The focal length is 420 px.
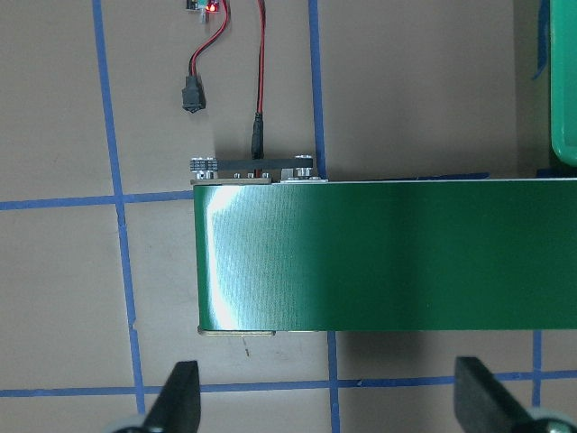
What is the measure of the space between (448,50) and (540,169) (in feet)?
0.55

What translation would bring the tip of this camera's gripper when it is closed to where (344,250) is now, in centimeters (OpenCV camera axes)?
(4.0, -2.6, 25.0)

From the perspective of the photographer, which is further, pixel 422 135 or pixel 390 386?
pixel 390 386

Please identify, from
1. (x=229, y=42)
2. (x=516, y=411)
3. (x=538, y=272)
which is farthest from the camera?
(x=229, y=42)

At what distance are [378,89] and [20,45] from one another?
408 millimetres

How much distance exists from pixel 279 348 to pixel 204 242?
17.4cm

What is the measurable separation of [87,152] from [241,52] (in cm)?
21.1

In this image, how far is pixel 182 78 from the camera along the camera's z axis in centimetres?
47.0

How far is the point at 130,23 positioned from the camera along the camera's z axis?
465mm

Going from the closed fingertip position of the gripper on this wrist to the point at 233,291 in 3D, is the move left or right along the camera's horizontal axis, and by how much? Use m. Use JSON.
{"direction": "left", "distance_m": 0.070}

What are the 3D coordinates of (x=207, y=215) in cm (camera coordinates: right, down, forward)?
(-8.2, -0.3, 41.4)

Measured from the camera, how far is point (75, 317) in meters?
0.51

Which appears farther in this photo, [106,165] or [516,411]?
[106,165]

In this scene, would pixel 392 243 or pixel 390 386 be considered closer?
pixel 392 243

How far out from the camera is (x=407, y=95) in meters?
0.46

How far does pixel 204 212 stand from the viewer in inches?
16.29

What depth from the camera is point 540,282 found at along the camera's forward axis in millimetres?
403

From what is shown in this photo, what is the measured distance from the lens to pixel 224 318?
0.42 metres

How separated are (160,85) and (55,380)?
0.39 m

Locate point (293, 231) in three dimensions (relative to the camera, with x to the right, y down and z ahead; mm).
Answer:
(2, 13, 411)

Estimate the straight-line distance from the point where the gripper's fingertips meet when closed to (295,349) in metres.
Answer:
0.36

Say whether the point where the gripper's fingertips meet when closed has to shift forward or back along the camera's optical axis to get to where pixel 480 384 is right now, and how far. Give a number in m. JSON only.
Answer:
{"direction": "back", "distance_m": 0.036}

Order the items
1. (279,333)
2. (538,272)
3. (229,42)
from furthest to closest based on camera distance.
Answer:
(279,333) > (229,42) > (538,272)

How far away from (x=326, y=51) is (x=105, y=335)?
0.42 meters

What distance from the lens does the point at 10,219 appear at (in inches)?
19.67

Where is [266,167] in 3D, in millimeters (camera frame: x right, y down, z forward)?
(-25, -51, 423)

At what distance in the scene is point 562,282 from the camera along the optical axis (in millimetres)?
402
